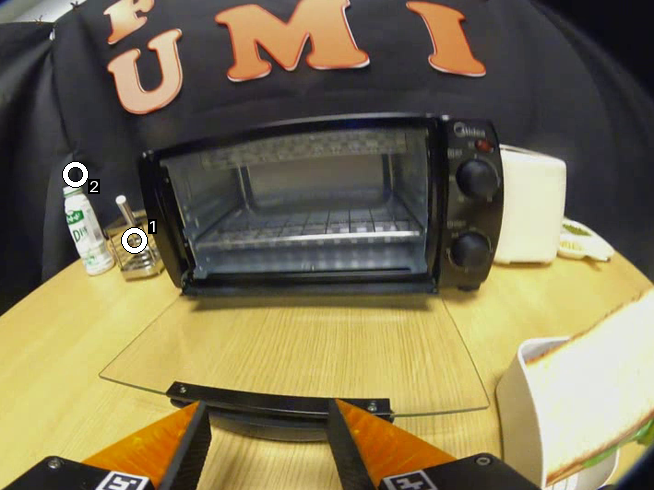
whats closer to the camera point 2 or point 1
point 1
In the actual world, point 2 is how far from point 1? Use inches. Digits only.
28.5
